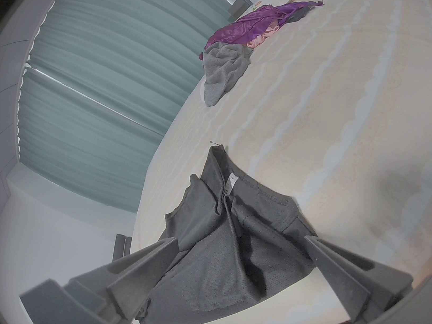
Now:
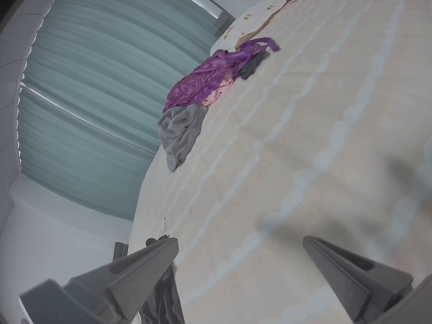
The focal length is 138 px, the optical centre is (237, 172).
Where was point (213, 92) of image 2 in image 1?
[258, 36]
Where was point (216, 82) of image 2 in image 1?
[261, 29]
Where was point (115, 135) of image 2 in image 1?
[123, 116]
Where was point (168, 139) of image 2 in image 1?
[215, 65]
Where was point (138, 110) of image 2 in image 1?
[149, 89]
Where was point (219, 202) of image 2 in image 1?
[325, 58]
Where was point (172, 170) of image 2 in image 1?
[214, 102]
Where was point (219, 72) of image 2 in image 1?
[265, 19]
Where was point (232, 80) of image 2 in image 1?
[279, 26]
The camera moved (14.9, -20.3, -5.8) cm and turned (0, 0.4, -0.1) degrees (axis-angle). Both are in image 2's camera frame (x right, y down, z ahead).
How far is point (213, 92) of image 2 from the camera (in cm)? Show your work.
Match in image 1: (258, 36)
Lens distortion: too large to triangulate
Depth ≈ 40.5 cm
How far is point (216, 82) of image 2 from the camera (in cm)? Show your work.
Match in image 1: (261, 29)
Lens distortion: too large to triangulate
Depth ≈ 38.6 cm
